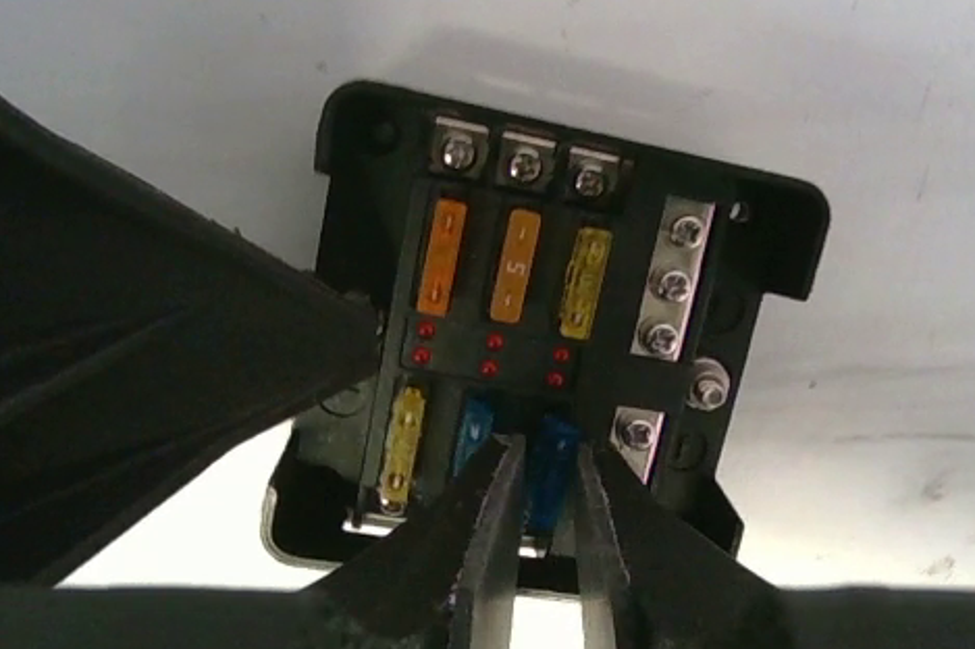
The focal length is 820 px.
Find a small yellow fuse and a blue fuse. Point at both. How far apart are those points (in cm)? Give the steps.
Small yellow fuse: pixel (591, 248), depth ≈ 14.9 cm
Blue fuse: pixel (560, 435), depth ≈ 15.7 cm
Difference across the image ≈ 3.5 cm
Depth difference = 15.7 - 14.9 = 0.8 cm
Distance = √(difference across the image² + depth difference²) = √(3.5² + 0.8²) = 3.6 cm
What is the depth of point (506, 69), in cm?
16.6
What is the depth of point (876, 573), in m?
0.213
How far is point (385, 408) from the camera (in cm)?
15.3
